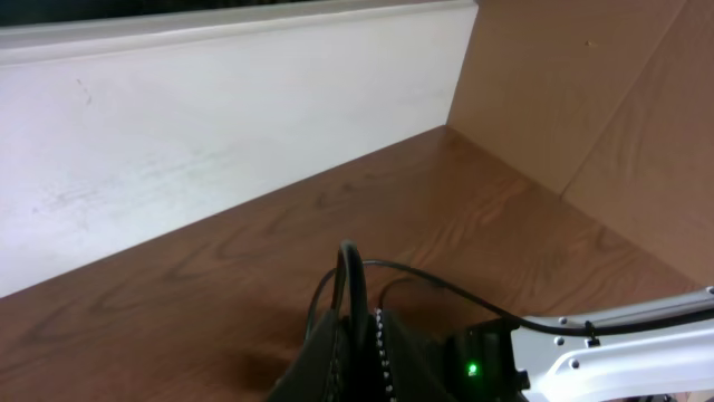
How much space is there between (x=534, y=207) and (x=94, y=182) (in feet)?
3.055

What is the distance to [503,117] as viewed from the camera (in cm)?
100.3

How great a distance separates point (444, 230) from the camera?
0.814m

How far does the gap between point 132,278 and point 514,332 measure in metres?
0.622

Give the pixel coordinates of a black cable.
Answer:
[350,274]

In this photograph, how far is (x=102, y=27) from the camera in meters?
0.482

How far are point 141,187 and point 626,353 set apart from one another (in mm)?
684

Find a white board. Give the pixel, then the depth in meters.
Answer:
[223, 112], 0.642 meters

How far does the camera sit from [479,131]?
42.56 inches

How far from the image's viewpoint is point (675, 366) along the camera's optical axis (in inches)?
8.92

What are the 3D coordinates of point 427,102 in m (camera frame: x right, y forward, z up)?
(0.195, 1.037, 0.283)

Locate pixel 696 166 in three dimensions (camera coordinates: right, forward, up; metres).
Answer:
(0.672, 0.716, 0.068)

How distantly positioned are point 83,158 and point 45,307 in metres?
0.253

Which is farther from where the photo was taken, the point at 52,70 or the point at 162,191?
the point at 162,191

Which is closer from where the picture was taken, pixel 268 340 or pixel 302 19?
pixel 268 340

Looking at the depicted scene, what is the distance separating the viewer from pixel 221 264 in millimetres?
674

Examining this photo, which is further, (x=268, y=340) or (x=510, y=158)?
(x=510, y=158)

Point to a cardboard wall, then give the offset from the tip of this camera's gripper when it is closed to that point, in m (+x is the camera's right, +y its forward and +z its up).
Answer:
(590, 101), offset (0.526, 0.721, 0.261)

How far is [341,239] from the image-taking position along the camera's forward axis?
0.756m

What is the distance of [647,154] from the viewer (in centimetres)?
77.3
